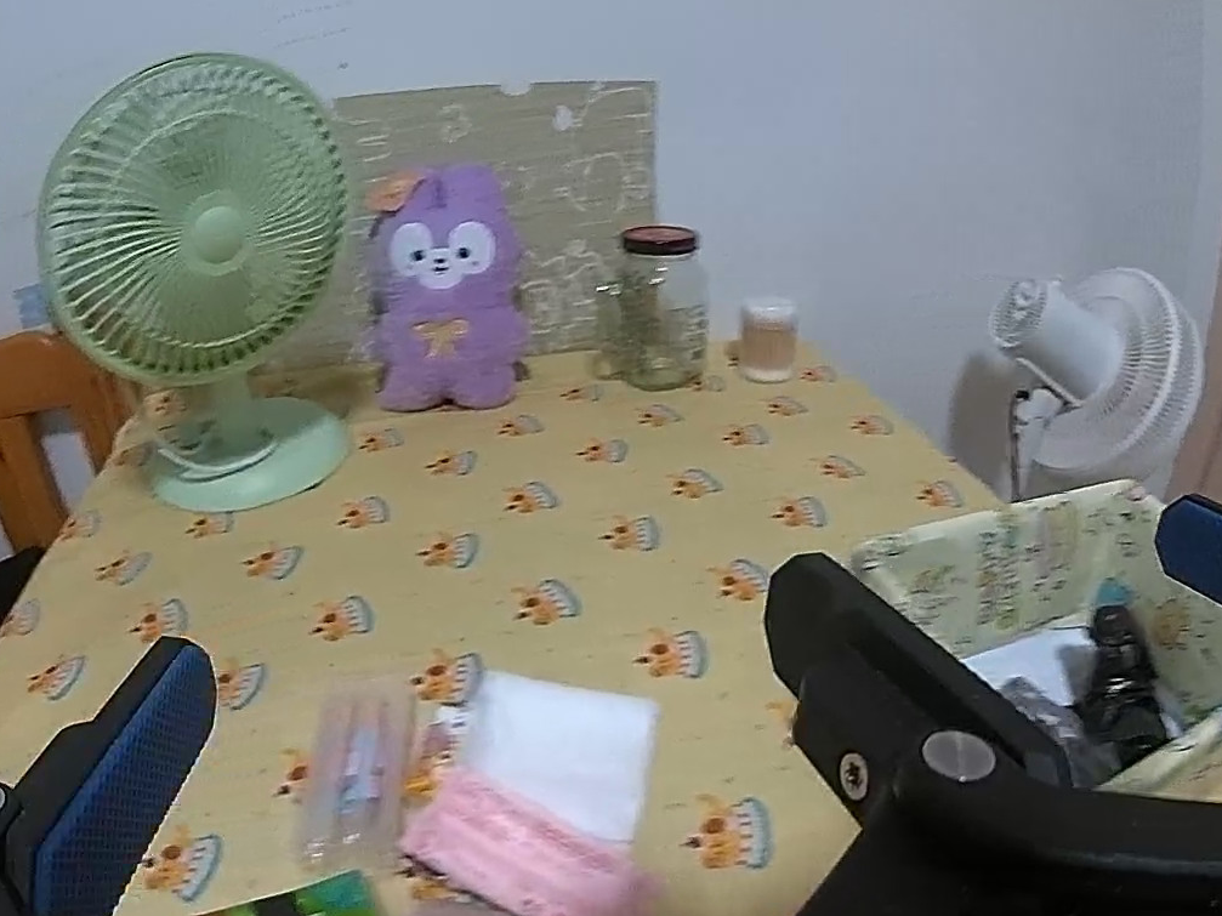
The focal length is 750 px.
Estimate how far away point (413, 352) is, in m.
0.646
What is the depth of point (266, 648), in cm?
39.2
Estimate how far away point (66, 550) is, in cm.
48.2
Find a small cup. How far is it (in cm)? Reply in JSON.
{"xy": [769, 342], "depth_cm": 67.6}
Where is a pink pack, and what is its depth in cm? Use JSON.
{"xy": [524, 858], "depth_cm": 23.4}
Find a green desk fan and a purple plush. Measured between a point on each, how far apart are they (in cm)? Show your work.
Green desk fan: at (203, 263), depth ≈ 41.6 cm
Purple plush: at (445, 306), depth ≈ 63.5 cm
Gap across the image ≈ 12.8 cm
Depth gap = 63.5 - 41.6 = 21.9 cm
Total distance = √(gap across the image² + depth gap²) = √(12.8² + 21.9²) = 25.4 cm
